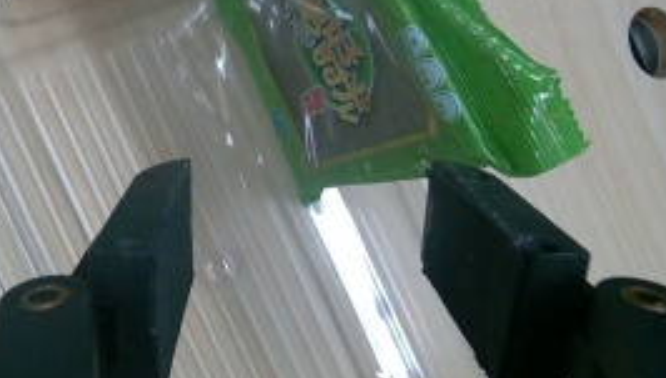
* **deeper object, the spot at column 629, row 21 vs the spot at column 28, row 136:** spot at column 629, row 21
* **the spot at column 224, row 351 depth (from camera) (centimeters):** 25.7
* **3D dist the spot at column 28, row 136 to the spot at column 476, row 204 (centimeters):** 21.3
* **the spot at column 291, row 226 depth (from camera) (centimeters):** 27.5
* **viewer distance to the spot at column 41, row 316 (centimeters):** 6.0
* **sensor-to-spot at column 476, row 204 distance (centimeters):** 8.7
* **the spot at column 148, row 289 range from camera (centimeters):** 7.1
